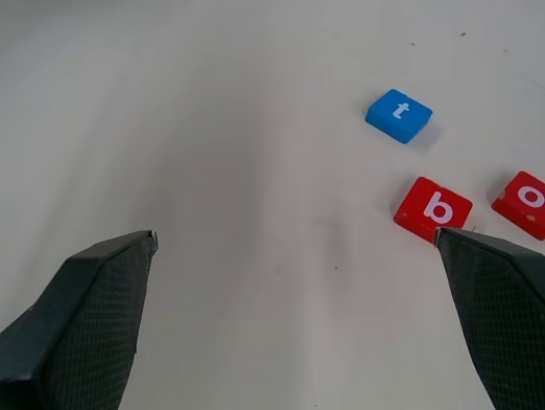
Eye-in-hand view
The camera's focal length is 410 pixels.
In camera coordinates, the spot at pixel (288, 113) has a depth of 10 in.
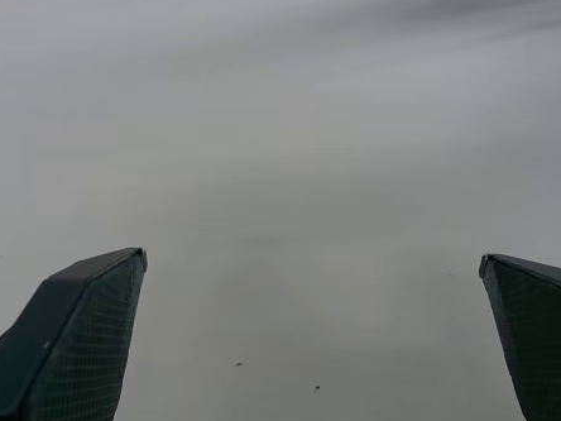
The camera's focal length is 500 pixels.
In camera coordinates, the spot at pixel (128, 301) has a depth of 4 in.
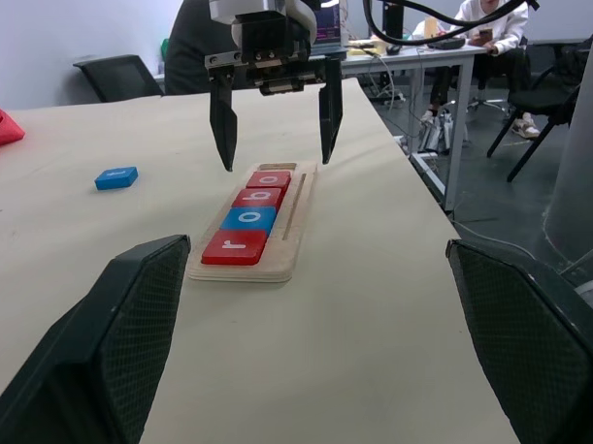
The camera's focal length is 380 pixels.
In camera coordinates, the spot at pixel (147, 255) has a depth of 3 in.
